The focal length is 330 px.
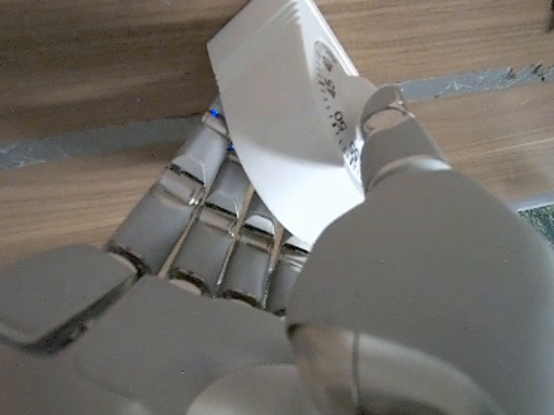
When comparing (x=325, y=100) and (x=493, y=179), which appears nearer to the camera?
(x=325, y=100)

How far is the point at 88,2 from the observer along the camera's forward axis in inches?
4.76

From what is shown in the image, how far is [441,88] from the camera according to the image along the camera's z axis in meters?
0.23

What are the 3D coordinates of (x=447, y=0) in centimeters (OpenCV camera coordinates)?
(8.4, -9.4, 17.5)

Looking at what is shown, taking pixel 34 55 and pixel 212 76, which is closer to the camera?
pixel 34 55

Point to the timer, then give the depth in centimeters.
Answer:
(294, 115), 11.8 centimeters

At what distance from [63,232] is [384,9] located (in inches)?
9.27

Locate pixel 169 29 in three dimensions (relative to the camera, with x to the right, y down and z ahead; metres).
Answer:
(-0.045, -0.067, 0.138)

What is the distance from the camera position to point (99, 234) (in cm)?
24.3

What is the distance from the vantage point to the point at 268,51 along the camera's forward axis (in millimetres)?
129

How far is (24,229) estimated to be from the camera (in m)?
0.21

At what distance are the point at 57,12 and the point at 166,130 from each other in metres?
0.07

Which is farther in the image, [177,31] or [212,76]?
[212,76]

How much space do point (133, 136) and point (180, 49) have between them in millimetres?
55

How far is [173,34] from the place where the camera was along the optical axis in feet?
0.46

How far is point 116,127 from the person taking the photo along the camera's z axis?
17.0cm

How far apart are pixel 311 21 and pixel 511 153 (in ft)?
1.12

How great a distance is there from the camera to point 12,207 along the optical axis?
19.0 centimetres
